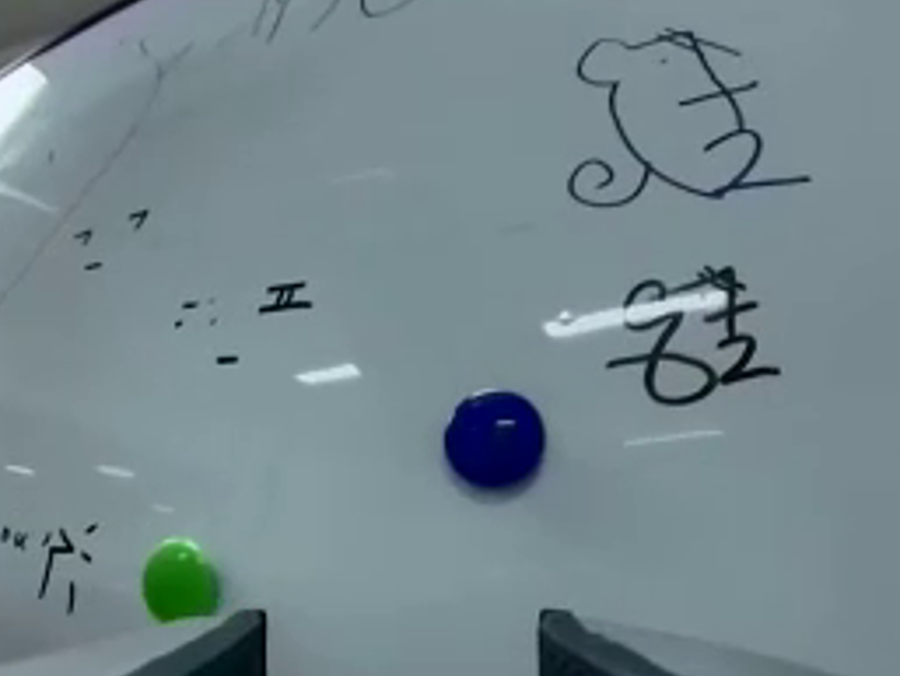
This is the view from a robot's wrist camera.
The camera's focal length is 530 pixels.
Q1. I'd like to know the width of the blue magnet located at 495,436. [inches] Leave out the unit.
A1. 1.1

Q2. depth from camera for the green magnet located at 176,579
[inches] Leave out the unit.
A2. 6.4

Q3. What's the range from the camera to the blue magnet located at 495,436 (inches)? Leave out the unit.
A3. 6.0

